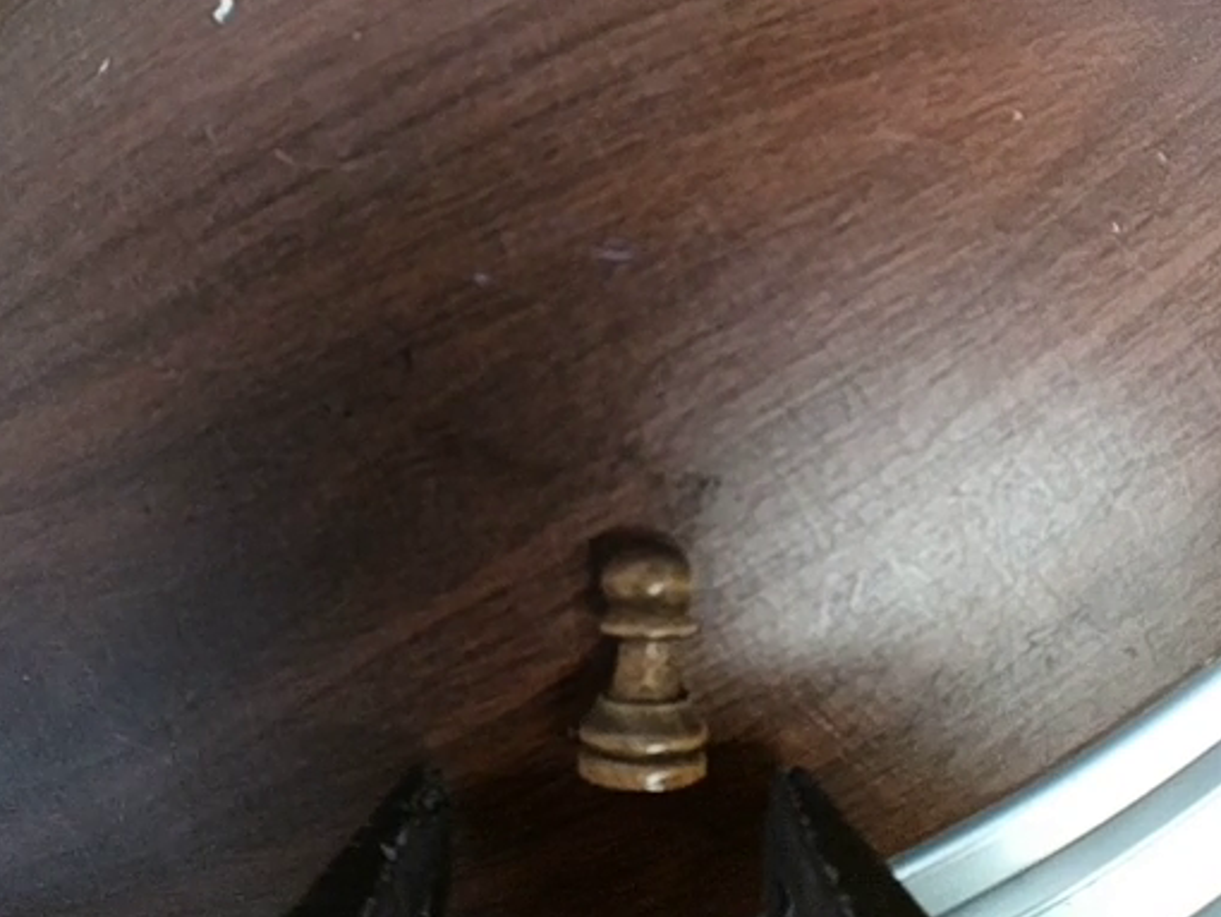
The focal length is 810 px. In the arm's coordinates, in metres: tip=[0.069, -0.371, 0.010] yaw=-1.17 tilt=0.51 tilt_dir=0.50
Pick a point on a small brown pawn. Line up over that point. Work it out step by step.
Small brown pawn: at (647, 678)
Where the gripper would land: (611, 800)
Offset right in the image ≈ 0.004 m
Offset up in the image ≈ 0.018 m
Image right, in the arm's axes = (cos(yaw), sin(yaw)) = (cos(-1.17), sin(-1.17)) = (0.390, -0.921)
Image up, in the arm's axes = (-sin(yaw), cos(yaw)) = (0.921, 0.390)
Move = offset right × image right + offset up × image up = 0.004 × (0.390, -0.921) + 0.018 × (0.921, 0.390) = (0.018, 0.003) m
Goal = tip + move = (0.069, -0.371) + (0.018, 0.003) = (0.087, -0.368) m
Length of the move = √(0.018² + 0.003²) = 0.018 m
Lined up before moving (within 0.02 m)? 0.018 < 0.02, so yes
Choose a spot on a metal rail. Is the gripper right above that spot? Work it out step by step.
Metal rail: at (1155, 798)
Where the gripper would land: (611, 800)
Offset right in the image ≈ 0.081 m
Offset up in the image ≈ -0.007 m
Image right, in the arm's axes = (cos(yaw), sin(yaw)) = (cos(-1.17), sin(-1.17)) = (0.390, -0.921)
Image up, in the arm's axes = (-sin(yaw), cos(yaw)) = (0.921, 0.390)
Move = offset right × image right + offset up × image up = 0.081 × (0.390, -0.921) + (-0.007) × (0.921, 0.390) = (0.025, -0.077) m
Goal = tip + move = (0.069, -0.371) + (0.025, -0.077) = (0.094, -0.448) m
Length of the move = √(0.025² + (-0.077)²) = 0.081 m
Lined up (within 0.02 m)? 0.081 ≥ 0.02, so no
